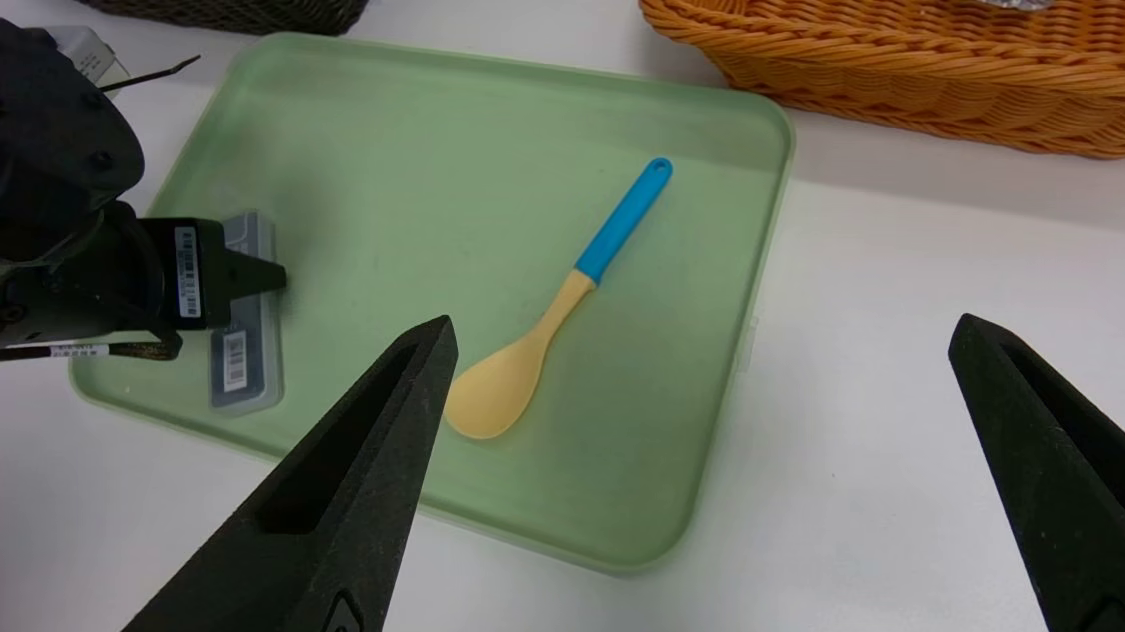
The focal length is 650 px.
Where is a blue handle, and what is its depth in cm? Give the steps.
Position in the image: (651, 181)
Edge pixels: (586, 274), (665, 158)
Span in pixels = sqrt((665 - 586)^2 + (274 - 158)^2) = 140 px
Actual span: about 7.7 cm
Depth = focal length * actual span / span in pixels = 650 * 7.7 / 140 = 35.8 cm
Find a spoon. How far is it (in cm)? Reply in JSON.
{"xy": [491, 393], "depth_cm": 33.4}
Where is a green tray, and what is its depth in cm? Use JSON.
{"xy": [437, 168], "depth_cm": 39.6}
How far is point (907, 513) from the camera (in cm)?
29.3
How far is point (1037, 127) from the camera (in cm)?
31.9
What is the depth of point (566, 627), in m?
0.300
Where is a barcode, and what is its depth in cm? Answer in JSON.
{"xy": [242, 363], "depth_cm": 35.4}
